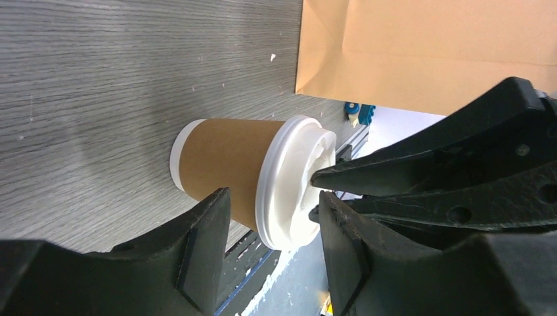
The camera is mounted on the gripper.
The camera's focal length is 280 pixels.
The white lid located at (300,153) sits 0.03 m from the gripper's fingertips.
